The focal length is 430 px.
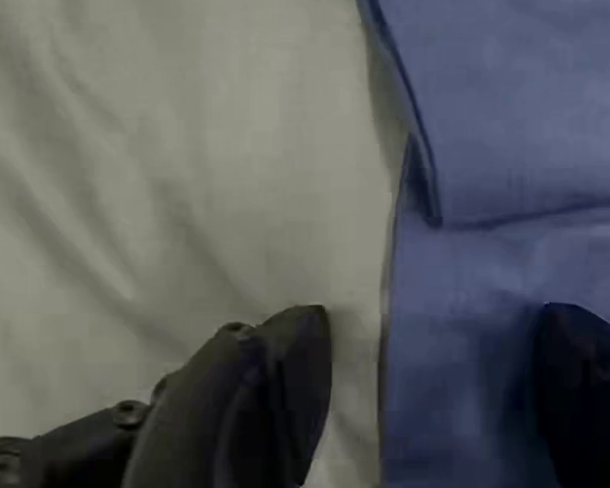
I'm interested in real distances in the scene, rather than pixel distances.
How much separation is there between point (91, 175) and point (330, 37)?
0.084m

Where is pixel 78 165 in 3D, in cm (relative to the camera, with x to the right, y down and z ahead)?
(-7.2, -1.9, 12.5)

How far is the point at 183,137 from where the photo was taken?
4.75 inches

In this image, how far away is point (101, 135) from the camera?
0.125 meters

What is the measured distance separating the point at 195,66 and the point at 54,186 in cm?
5.9

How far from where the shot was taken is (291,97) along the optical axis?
0.386 ft

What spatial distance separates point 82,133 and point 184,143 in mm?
37

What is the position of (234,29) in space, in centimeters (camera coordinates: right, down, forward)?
(-2.5, -6.4, 12.2)

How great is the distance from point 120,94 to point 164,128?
21 mm

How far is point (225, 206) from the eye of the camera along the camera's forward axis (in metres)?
0.119

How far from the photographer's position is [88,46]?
130 mm

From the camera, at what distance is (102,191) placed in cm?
12.3

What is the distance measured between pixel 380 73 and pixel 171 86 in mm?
63

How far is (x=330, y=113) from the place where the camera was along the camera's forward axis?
4.55 inches

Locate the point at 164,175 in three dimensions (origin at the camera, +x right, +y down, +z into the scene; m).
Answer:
(-0.041, -0.017, 0.121)

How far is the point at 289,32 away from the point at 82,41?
7.6cm

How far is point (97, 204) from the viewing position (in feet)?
0.405

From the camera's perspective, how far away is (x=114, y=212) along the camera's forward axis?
12.3 centimetres
